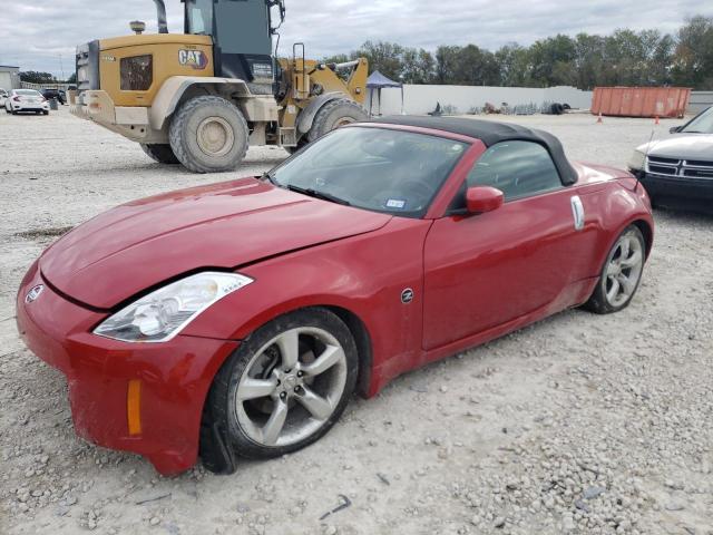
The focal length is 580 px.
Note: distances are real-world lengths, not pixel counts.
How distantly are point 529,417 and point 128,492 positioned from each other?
1836 mm

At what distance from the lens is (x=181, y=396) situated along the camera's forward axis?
208 cm

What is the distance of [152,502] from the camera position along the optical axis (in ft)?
7.23

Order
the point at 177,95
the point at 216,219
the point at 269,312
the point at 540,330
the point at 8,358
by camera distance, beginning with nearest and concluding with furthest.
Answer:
the point at 269,312 → the point at 216,219 → the point at 8,358 → the point at 540,330 → the point at 177,95

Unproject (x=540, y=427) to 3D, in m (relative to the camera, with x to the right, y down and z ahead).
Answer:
(0.88, 0.76, 2.74)

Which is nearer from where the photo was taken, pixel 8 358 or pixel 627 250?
pixel 8 358

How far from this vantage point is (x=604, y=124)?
94.2 ft

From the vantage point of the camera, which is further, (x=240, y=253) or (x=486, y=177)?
(x=486, y=177)

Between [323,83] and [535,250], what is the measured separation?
30.7ft

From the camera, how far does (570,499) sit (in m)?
2.27

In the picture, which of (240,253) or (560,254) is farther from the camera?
(560,254)

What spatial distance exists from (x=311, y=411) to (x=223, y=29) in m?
8.81

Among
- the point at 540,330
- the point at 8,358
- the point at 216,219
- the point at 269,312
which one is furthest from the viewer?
the point at 540,330

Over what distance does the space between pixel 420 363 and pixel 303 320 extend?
2.70 ft

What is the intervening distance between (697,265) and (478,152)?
3.27m

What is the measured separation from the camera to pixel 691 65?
6662cm

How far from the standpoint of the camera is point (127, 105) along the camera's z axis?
9.43m

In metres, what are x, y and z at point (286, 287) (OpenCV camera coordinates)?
(-0.27, 0.08, 2.27)

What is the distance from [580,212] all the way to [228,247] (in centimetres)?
227

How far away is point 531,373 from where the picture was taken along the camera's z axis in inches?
128

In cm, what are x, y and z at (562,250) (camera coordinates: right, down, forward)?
(122, -10, 344)

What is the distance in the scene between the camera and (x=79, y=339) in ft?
6.77

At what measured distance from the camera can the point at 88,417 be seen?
2.12 m
